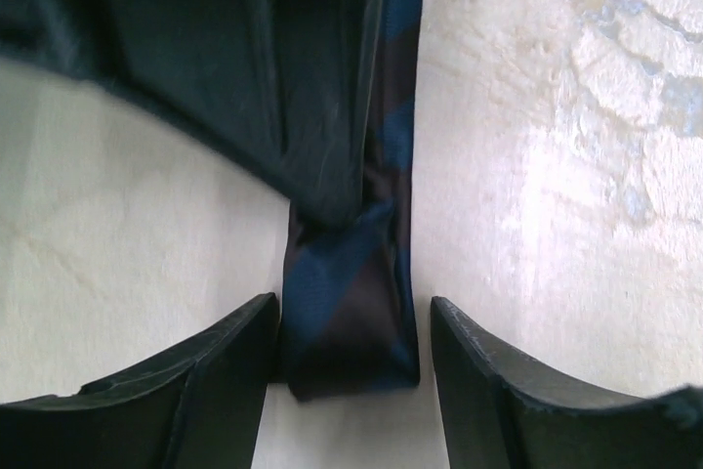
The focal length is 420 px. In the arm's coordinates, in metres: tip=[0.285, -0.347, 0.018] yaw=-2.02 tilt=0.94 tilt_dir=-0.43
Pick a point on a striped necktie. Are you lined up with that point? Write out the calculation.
Striped necktie: pixel (349, 354)
Going straight down, the gripper lands at: (352, 305)
Offset right in the picture ≈ 0.000 m
Offset up in the picture ≈ -0.014 m
Picture right, in the arm's axes = (cos(yaw), sin(yaw)) = (cos(-2.02), sin(-2.02)) = (-0.434, -0.901)
Picture up, in the arm's axes = (-sin(yaw), cos(yaw)) = (0.901, -0.434)
Move = offset right × picture right + offset up × picture up = 0.000 × (-0.434, -0.901) + (-0.014) × (0.901, -0.434) = (-0.013, 0.006) m
Goal = tip + move = (0.285, -0.347) + (-0.013, 0.006) = (0.272, -0.341) m
Distance to move = √((-0.013)² + 0.006²) = 0.014 m
Lined up (within 0.02 m)? 0.014 < 0.02, so yes
